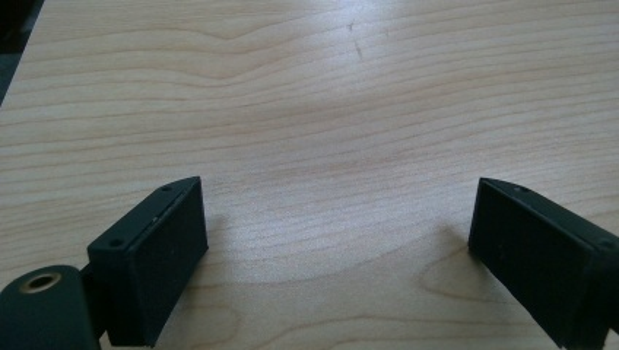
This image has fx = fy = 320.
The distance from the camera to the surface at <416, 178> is 0.121 m.
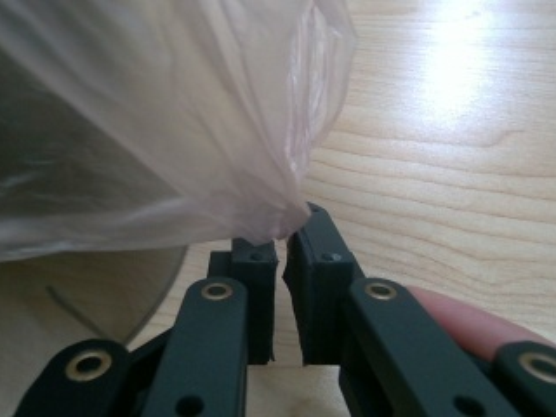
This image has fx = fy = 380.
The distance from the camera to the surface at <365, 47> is 0.209 m.
